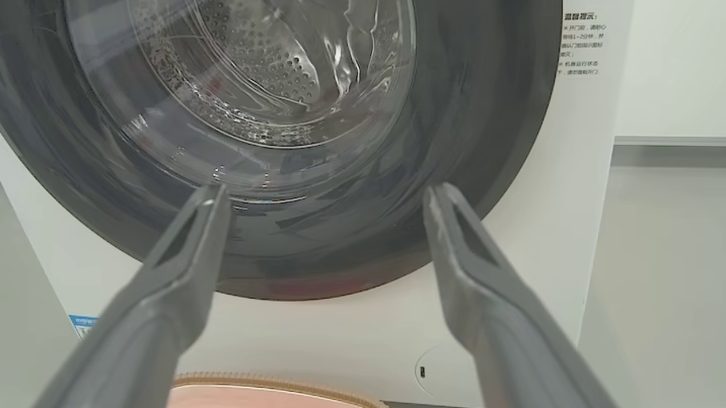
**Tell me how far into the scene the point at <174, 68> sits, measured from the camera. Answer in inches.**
18.2 in

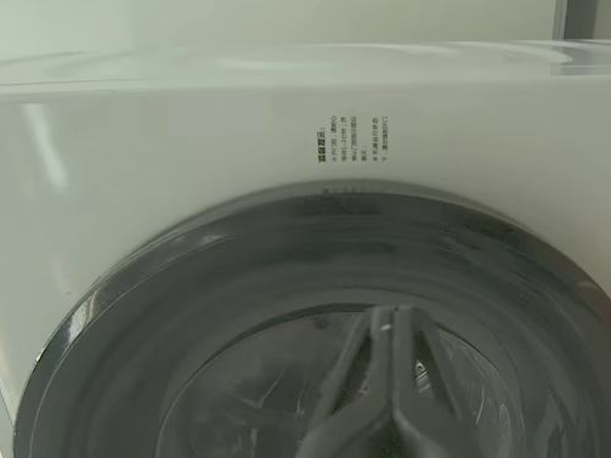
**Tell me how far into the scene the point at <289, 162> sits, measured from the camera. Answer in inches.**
16.2 in

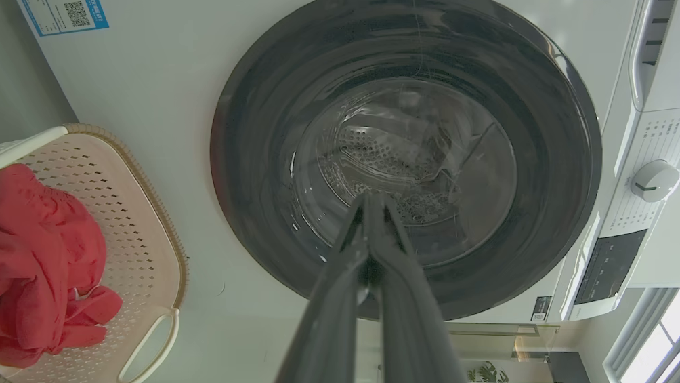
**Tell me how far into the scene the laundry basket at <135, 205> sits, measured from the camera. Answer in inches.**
18.1 in

